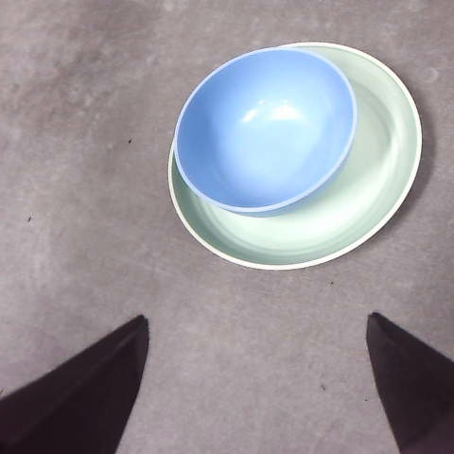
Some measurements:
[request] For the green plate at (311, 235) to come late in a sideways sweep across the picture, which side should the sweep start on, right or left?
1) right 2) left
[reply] 2)
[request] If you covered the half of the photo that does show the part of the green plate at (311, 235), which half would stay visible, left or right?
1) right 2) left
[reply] 2)
